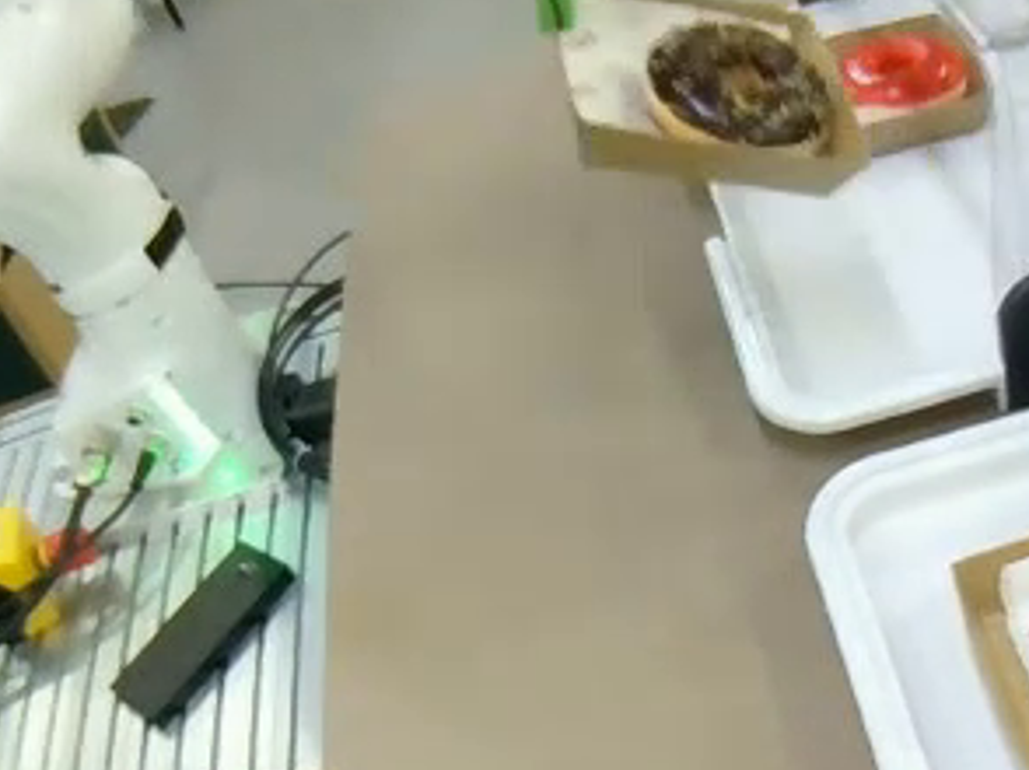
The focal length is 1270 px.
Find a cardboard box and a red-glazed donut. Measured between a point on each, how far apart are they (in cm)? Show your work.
Cardboard box: at (614, 15), depth ≈ 60.1 cm
Red-glazed donut: at (901, 68), depth ≈ 82.3 cm
Difference in the image plane ≈ 18.7 cm
Depth difference = 82.3 − 60.1 = 22.2 cm
Total distance = √(difference in the image plane² + depth difference²) = √(18.7² + 22.2²) = 29.0 cm
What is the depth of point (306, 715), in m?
0.799
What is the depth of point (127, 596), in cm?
91.3
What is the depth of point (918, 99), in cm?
79.5
